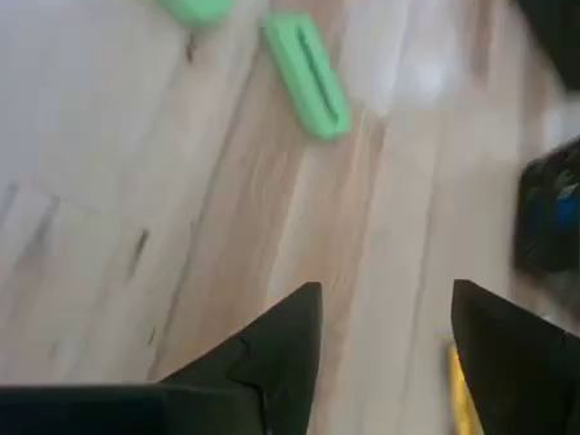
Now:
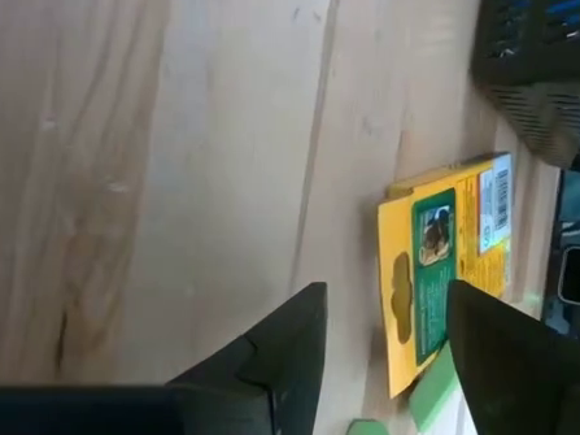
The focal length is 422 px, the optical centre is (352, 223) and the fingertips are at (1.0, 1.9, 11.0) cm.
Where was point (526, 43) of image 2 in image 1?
[544, 248]
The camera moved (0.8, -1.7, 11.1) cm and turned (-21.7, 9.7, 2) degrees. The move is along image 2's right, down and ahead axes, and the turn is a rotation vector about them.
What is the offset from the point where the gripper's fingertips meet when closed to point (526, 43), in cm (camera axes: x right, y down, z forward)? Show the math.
Match in image 1: (544, 248)
Lens distortion: small
Corrected for the turn = (544, 248) rotated by (21.7, -9.7, -2) degrees = (468, 81)
Parallax in x = 468 − 526 = -58 px
Pixels from centre = 468 − 352 = 116 px
Depth = (focal length × move right − pixels from centre × move ahead) / parallax = (422 × 0.8 − 116 × 11.1) / (-58) = (337.6 − 1287.6) / (-58) = -950 / (-58) = 16.4 cm
Right of the camera = (x − centre x) × depth / focal length = (526 − 352) × 16.4 / 422 = 6.8 cm
Down from the camera = (y − centre y) × depth / focal length = (43 − 223) × 16.4 / 422 = -7.0 cm
From the fingertips = (right, down, depth) − fingertips = (6.8, -7.0, 16.4) − (1.0, 1.9, 11.0) = (5.8, -8.9, 5.4) cm
Would the fingertips close on that exact spot? no
